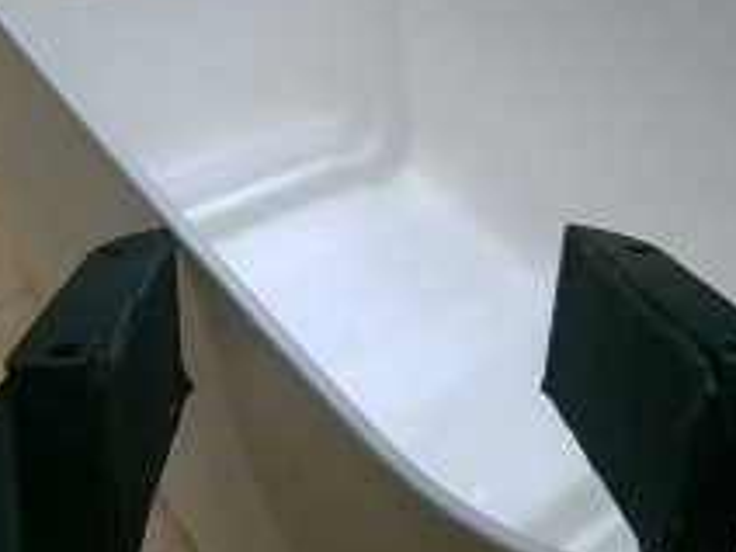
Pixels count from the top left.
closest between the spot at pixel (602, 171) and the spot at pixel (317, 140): The spot at pixel (602, 171).
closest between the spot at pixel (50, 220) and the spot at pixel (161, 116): The spot at pixel (50, 220).
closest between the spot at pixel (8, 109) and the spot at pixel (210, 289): The spot at pixel (210, 289).
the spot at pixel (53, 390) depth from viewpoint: 0.073 metres.
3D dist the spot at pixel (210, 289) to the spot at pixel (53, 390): 0.034 metres.
